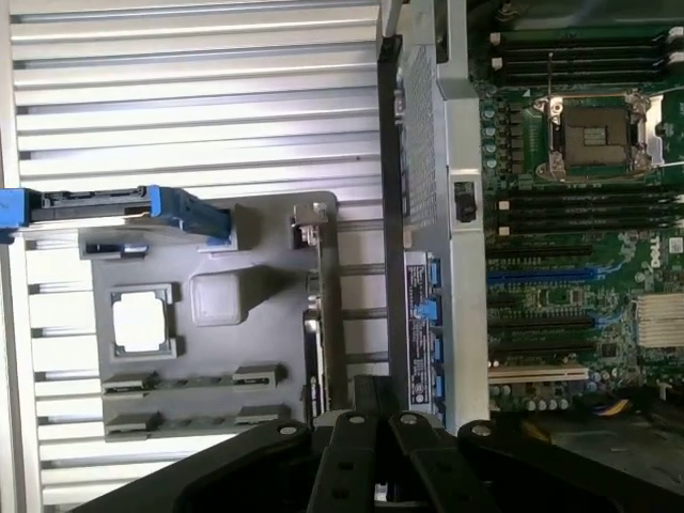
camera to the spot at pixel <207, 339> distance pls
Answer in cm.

around 36.7 centimeters

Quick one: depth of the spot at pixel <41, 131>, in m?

around 0.375 meters

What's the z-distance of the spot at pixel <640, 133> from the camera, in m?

around 0.347 meters

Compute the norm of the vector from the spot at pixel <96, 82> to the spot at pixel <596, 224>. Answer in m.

around 0.457 meters

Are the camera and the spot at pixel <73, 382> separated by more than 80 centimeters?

no

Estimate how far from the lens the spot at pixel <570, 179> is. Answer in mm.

around 352 millimeters

